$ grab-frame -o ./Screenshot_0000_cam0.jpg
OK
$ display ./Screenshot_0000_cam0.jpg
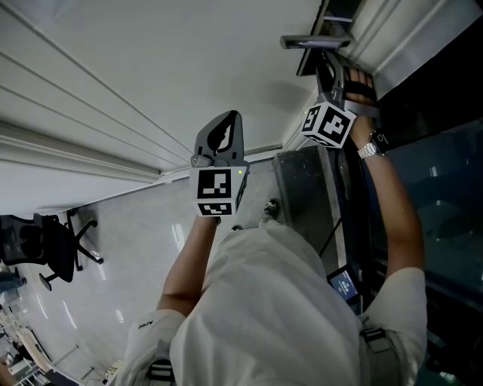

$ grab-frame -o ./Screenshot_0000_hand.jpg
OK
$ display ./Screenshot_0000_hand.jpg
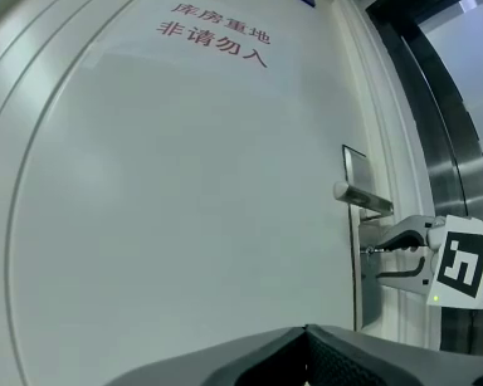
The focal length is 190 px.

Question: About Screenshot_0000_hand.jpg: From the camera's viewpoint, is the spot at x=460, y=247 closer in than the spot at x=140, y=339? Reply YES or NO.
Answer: YES

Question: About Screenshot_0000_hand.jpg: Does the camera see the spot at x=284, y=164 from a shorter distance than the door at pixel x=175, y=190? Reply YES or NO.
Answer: NO

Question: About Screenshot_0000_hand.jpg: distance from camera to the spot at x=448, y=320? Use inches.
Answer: 9.3 inches

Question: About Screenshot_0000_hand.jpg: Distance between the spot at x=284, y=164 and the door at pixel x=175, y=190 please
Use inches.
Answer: 5.6 inches

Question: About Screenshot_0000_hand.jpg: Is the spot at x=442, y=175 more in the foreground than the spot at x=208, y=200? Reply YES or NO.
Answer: NO

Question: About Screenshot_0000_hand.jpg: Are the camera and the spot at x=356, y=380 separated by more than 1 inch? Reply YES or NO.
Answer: YES

